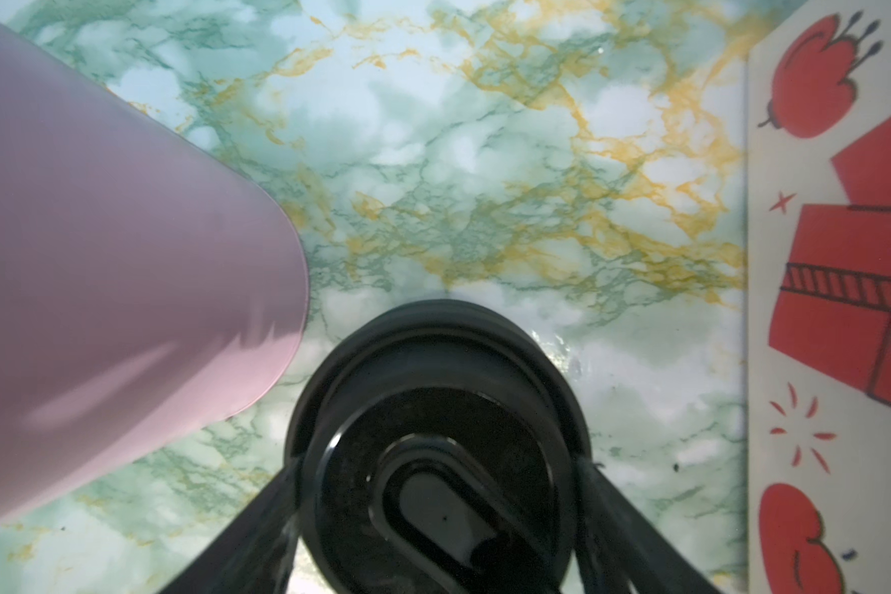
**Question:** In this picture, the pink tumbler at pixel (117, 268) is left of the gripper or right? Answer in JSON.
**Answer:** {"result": "left"}

